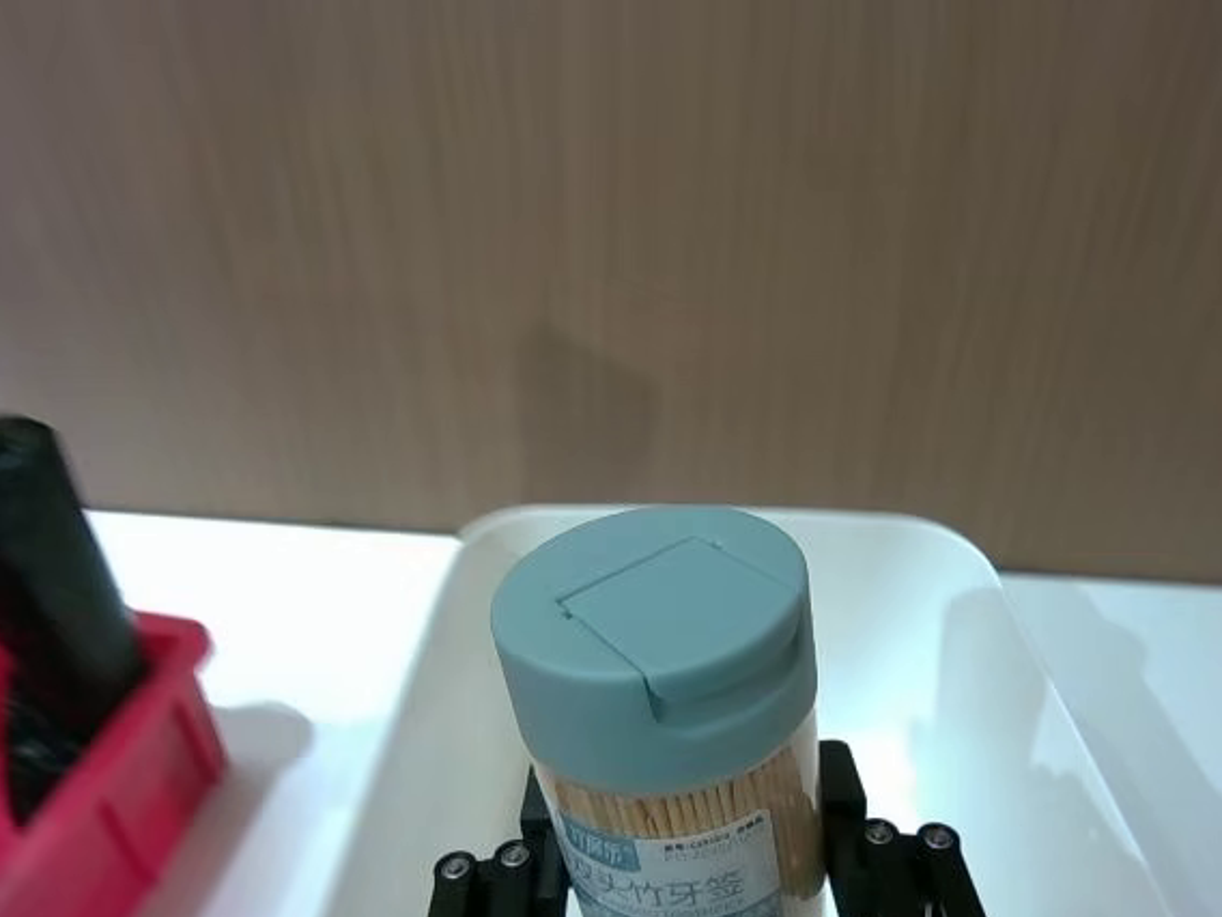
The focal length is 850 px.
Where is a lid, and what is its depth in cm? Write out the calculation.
Position in the image: (655, 633)
Edges: (503, 665), (811, 634)
Apparent size = √((811 − 503)² + (665 − 634)²) = 310 px
Physical size ≈ 4.1 cm
Depth = focal length × physical size ÷ apparent size = 850 × 4.1 ÷ 310 = 11.2 cm
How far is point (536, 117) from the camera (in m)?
0.37
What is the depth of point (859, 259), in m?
0.40
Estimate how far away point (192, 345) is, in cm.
45.4
